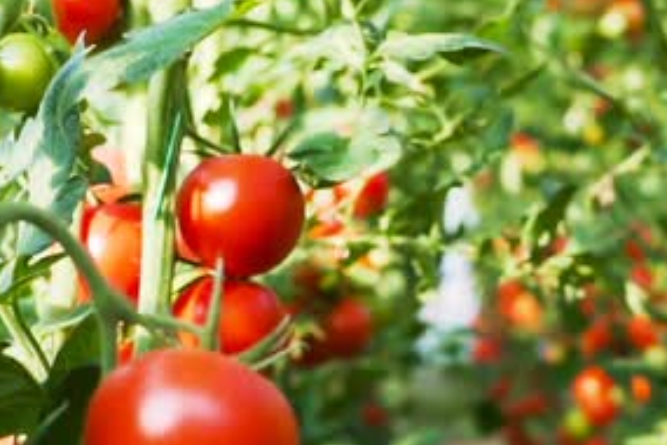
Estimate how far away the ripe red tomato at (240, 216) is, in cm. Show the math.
Opposite edges: (176, 215), (305, 215)
Actual size ~ 6.3 cm
Size in pixels = 305 - 176 = 129 px
Focal length ~ 1660 px
Depth = focal length * actual size / size in pixels = 1660 * 6.3 / 129 = 81.1 cm
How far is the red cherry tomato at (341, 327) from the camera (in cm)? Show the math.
Opposite edges: (355, 297), (311, 366)
Actual size ~ 8.0 cm
Size in pixels = sqrt((355 - 311)**2 + (366 - 297)**2) = 82 px
Depth = focal length * actual size / size in pixels = 1660 * 8.0 / 82 = 162.0 cm
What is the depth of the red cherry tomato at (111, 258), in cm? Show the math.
Opposite edges: (133, 201), (133, 302)
Actual size ~ 5.2 cm
Size in pixels = 302 - 201 = 101 px
Depth = focal length * actual size / size in pixels = 1660 * 5.2 / 101 = 85.5 cm
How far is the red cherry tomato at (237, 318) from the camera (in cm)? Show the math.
Opposite edges: (192, 281), (267, 337)
Actual size ~ 4.8 cm
Size in pixels = sqrt((267 - 192)**2 + (337 - 281)**2) = 94 px
Depth = focal length * actual size / size in pixels = 1660 * 4.8 / 94 = 84.8 cm
